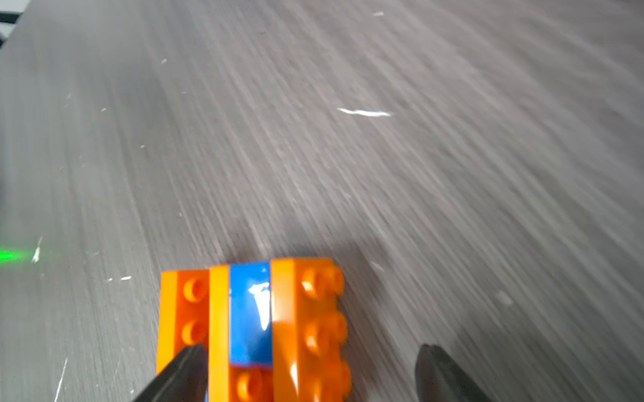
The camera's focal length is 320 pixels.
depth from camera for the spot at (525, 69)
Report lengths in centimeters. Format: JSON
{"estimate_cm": 10.6}

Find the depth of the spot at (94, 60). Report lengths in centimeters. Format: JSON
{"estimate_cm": 26.9}

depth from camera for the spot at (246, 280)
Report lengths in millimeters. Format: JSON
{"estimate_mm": 114}

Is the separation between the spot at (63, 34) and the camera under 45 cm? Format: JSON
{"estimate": true}

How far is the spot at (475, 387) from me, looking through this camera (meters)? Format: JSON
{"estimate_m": 0.085}

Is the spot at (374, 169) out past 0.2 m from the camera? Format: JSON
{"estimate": false}

